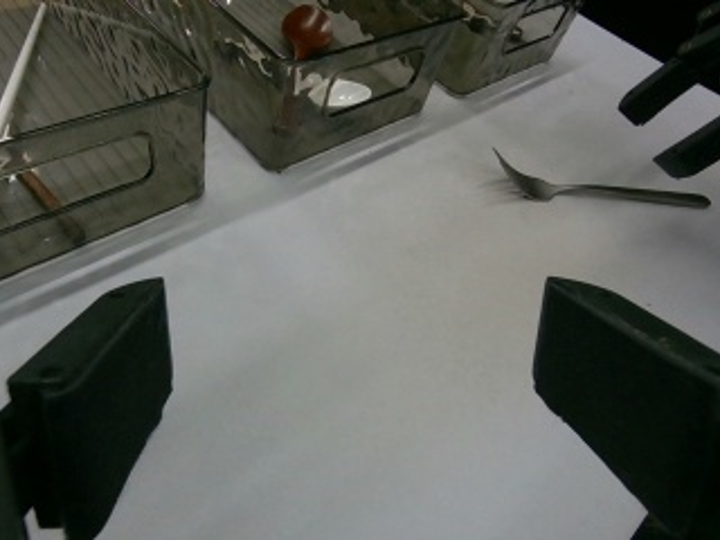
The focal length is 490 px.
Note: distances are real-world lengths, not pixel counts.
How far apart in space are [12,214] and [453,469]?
0.25 meters

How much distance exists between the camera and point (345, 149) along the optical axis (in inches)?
13.24

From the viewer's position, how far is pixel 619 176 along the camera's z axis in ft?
1.30

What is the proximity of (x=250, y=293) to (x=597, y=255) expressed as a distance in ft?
0.75

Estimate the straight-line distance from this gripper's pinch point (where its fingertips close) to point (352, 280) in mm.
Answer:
158

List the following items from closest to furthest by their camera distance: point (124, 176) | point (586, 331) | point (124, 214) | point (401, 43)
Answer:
point (586, 331)
point (124, 214)
point (124, 176)
point (401, 43)

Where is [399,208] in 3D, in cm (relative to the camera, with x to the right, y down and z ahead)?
(2.4, -3.9, 31.6)

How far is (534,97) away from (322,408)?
1.140 feet

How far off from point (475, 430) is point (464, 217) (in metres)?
0.14

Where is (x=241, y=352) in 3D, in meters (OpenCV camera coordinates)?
(-0.057, 0.039, 0.230)

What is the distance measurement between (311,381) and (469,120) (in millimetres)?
260

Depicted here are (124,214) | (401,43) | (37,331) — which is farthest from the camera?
(401,43)

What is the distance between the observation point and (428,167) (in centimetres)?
34.7

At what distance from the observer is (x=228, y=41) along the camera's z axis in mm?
271

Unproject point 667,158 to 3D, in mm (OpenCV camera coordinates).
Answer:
(179, -65, 303)

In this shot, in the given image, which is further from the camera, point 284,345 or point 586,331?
point 284,345

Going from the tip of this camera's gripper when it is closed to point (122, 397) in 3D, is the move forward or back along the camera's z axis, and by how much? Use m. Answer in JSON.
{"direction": "back", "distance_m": 0.040}

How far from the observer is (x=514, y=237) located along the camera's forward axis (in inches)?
12.83

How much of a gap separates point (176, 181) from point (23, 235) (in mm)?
78

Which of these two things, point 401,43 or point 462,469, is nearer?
point 462,469

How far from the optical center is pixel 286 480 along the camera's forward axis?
201 mm

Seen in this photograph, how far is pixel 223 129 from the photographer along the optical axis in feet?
1.05

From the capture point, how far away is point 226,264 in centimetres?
25.7

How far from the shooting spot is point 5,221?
0.23 meters

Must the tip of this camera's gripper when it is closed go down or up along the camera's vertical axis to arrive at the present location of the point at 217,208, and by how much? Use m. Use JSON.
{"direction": "up", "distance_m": 0.043}

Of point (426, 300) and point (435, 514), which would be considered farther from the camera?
point (426, 300)

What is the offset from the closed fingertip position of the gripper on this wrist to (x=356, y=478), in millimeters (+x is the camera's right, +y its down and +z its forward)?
(-1, 82, 96)
